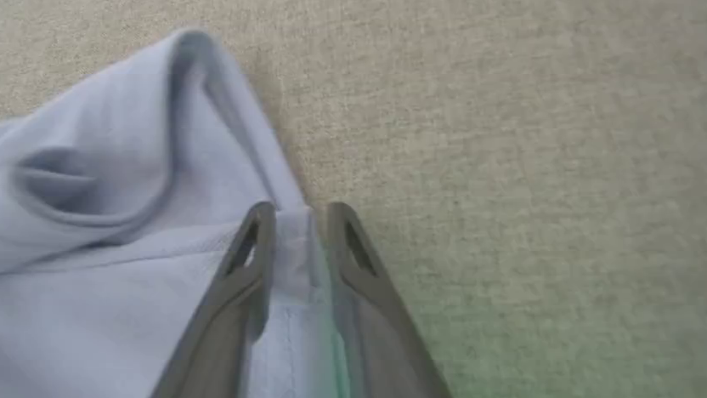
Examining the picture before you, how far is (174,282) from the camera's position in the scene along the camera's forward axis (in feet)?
0.35

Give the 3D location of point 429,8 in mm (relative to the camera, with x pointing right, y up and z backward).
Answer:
(24, 60, -131)

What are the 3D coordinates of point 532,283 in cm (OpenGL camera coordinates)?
(4.0, -1.9, -10.1)

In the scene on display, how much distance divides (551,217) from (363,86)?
2.39 inches

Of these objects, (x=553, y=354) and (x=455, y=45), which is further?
(x=455, y=45)

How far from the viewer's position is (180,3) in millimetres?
158

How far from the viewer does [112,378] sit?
0.10m

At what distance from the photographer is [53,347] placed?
10.6 cm

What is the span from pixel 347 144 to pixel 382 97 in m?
0.02

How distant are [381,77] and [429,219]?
45mm

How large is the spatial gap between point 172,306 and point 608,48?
0.13 metres

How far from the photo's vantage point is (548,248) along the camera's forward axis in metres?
0.10

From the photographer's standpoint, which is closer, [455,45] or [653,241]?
[653,241]

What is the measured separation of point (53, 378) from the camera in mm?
104

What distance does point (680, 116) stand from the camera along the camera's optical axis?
10.7cm

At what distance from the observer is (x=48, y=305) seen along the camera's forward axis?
109 mm

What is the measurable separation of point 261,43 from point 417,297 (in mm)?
96

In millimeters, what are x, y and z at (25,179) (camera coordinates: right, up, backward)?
(-92, 5, -107)

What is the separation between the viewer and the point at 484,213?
0.11 meters

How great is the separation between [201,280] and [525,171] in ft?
0.28
